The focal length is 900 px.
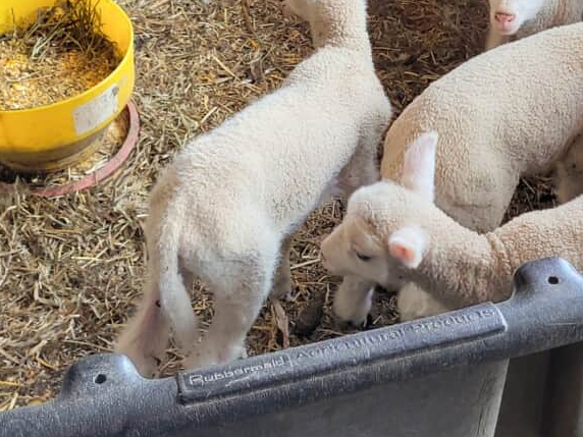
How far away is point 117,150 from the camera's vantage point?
2895mm

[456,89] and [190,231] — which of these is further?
[456,89]

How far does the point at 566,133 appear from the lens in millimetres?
2331

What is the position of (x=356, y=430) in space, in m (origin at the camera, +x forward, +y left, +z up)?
(1.38, -0.10, -0.33)

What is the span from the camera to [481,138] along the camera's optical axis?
2157 mm

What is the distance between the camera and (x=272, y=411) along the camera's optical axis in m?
1.24

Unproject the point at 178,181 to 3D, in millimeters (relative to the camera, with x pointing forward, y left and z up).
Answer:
(1894, 232, 76)

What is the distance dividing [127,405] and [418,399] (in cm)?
44

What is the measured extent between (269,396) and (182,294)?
702 mm

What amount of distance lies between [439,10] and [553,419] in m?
2.17

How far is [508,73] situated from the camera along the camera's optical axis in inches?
89.2

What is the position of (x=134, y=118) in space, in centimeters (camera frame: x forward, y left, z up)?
(295, 50, 32)

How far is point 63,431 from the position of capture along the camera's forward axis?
1.20 metres

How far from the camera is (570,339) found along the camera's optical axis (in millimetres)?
1302

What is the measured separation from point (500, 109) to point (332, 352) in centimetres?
116

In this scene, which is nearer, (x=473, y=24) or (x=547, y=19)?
(x=547, y=19)

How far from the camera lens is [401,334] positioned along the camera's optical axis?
127cm

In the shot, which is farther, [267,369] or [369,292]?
[369,292]

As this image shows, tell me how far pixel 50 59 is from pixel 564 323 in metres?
2.05

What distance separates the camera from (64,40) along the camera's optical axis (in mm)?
2924

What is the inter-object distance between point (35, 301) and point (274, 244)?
2.72 feet

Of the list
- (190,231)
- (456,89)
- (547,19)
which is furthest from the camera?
(547,19)

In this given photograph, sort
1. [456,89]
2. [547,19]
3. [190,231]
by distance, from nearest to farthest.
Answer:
[190,231], [456,89], [547,19]
